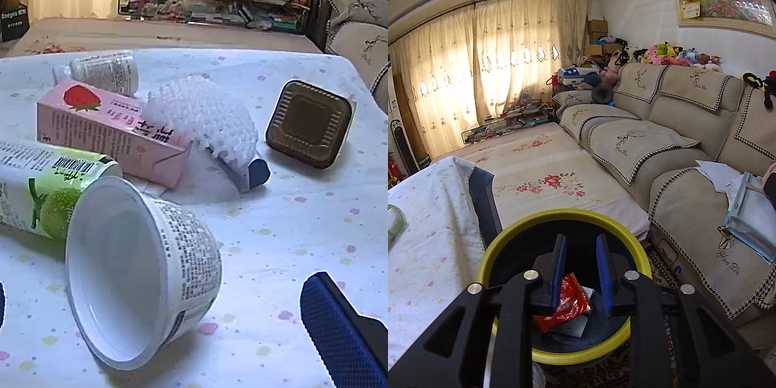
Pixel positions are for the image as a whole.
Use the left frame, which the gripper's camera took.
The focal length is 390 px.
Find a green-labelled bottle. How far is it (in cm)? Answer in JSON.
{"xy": [19, 183], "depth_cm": 22.7}
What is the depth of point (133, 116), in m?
0.299
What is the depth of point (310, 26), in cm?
230.3
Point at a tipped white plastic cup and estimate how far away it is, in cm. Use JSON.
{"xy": [145, 265], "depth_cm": 18.2}
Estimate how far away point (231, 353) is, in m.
0.198
